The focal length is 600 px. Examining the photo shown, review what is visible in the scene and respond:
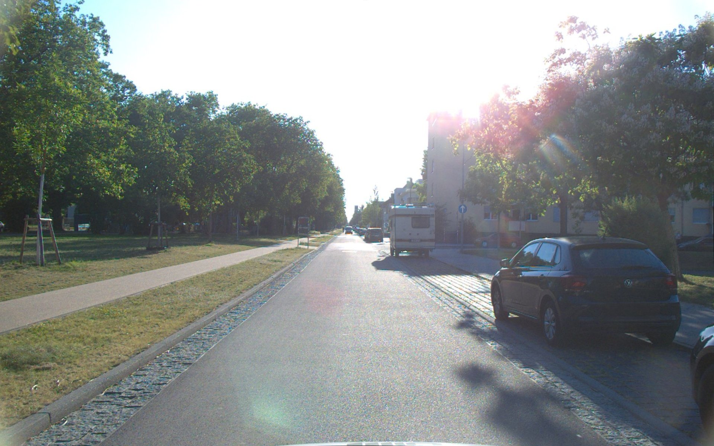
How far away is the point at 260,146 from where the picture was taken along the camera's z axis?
198 feet

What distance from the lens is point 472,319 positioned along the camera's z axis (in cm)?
1069

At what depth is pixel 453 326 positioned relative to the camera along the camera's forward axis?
983 centimetres

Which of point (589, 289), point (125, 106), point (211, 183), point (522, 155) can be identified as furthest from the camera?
point (125, 106)

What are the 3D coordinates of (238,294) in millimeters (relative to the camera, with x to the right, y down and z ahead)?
(-2884, 1658, 13871)

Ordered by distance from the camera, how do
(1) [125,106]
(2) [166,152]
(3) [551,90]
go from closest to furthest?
(3) [551,90]
(2) [166,152]
(1) [125,106]

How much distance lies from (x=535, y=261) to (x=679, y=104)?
6.59m

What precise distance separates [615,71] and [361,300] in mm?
7859

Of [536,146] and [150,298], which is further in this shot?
[536,146]

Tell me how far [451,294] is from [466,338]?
6.34m

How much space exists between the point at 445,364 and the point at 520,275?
3268mm

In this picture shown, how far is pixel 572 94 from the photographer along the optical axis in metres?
14.5

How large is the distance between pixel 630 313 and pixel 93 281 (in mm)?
12401

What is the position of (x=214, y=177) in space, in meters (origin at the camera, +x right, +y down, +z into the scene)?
(-8.51, -2.30, 34.53)

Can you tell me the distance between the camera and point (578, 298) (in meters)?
7.82

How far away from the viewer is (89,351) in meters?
7.20

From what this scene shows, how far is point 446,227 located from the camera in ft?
227

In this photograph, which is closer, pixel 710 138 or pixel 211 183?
pixel 710 138

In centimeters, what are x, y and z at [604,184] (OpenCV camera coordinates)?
(672, -92, 1674)

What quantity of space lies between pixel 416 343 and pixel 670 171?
26.8 feet

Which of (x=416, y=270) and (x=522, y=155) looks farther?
(x=416, y=270)

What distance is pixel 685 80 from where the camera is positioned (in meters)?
12.9

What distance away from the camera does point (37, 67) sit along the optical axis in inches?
637
